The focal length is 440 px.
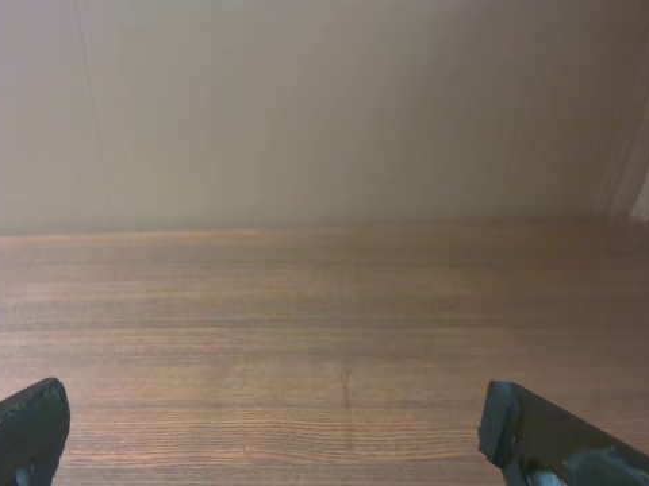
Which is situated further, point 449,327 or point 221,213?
point 221,213

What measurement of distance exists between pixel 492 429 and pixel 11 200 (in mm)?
695

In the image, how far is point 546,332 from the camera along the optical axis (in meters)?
0.431

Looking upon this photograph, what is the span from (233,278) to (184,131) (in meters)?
0.222

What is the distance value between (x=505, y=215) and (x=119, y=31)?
0.593 metres

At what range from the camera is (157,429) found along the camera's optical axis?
30.7 centimetres

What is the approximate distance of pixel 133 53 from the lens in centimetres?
52.8

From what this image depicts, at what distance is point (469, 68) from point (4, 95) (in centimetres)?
60.8

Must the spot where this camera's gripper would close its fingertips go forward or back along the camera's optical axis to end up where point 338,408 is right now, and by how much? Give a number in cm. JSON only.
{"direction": "forward", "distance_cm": 24.1}

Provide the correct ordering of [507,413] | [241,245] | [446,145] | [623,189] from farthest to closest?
[623,189] > [446,145] > [241,245] > [507,413]

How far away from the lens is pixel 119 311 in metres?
0.436

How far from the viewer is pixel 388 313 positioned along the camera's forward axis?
1.481 feet

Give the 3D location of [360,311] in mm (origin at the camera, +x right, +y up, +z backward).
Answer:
(35, -69, -452)

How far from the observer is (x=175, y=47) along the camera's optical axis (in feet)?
1.748

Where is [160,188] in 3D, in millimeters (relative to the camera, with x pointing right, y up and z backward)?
(-234, 78, -605)

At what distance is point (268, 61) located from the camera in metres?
0.554

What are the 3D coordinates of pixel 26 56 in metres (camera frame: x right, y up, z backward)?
(-0.375, 0.236, -0.513)

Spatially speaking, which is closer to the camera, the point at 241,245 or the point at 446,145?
the point at 241,245

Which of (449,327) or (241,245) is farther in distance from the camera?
(241,245)

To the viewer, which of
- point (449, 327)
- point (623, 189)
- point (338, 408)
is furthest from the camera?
point (623, 189)

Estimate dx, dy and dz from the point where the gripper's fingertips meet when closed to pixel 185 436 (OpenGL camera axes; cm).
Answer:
(-9.0, -10.4, -21.0)

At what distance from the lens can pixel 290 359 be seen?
0.381 m

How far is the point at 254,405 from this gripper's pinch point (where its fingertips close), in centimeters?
26.0

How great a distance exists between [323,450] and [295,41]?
0.469m

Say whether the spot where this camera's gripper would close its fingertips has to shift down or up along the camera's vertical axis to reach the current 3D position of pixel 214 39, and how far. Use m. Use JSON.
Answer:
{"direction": "up", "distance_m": 0.289}

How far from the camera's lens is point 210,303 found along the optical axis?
1.493ft

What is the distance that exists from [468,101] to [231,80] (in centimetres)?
31.7
